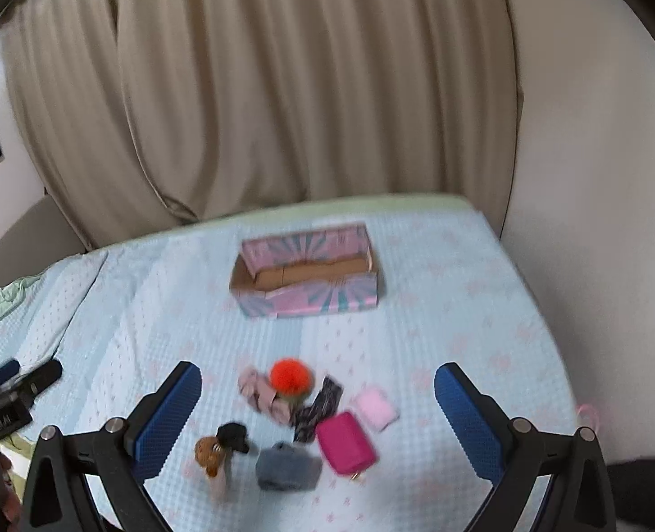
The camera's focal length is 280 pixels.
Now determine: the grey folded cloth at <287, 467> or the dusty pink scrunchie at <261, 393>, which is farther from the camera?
the dusty pink scrunchie
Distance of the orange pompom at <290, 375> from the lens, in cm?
approximately 43.7 centimeters
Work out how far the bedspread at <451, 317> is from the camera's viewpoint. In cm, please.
approximately 51.5 centimeters
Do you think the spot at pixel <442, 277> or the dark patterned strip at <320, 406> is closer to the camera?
the dark patterned strip at <320, 406>
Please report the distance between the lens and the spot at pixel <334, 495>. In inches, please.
approximately 12.0 inches
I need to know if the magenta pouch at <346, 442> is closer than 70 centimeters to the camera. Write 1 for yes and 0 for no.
1
